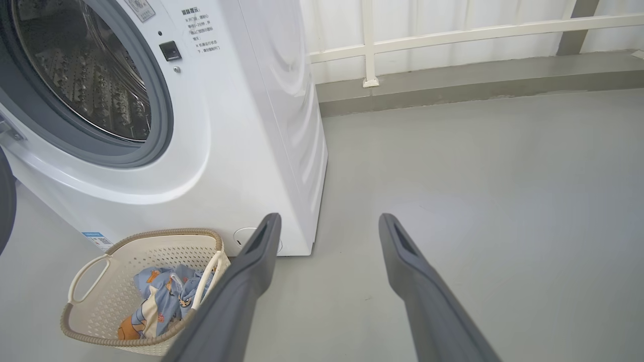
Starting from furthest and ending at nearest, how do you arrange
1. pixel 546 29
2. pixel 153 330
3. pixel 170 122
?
pixel 546 29
pixel 153 330
pixel 170 122

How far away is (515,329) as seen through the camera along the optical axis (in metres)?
0.379

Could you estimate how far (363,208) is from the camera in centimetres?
64.9

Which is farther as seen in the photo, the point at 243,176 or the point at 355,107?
the point at 355,107

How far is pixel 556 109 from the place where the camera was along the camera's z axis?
2.720 feet

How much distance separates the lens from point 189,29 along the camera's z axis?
0.902ft

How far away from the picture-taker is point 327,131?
40.29 inches

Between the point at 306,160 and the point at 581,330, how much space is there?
1.814ft

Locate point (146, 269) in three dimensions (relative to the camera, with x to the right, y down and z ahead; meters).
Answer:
(-0.388, 0.201, 0.544)

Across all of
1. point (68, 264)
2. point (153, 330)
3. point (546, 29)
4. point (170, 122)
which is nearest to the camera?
point (170, 122)

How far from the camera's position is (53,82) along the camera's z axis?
1.457ft

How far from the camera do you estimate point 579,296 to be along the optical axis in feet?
1.287

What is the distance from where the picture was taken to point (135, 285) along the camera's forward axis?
53.6cm

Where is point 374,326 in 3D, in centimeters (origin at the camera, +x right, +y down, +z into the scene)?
(9.2, 25.4, 42.7)

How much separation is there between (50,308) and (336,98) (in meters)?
1.126

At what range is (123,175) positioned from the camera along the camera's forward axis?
0.465 m

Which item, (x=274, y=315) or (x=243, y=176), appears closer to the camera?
(x=243, y=176)

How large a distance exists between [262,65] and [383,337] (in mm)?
467

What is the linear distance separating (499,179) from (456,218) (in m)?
0.186

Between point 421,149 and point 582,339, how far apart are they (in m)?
0.576

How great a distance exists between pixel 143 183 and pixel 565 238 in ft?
2.726

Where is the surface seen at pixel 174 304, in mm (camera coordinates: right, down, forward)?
(-285, 246, 479)
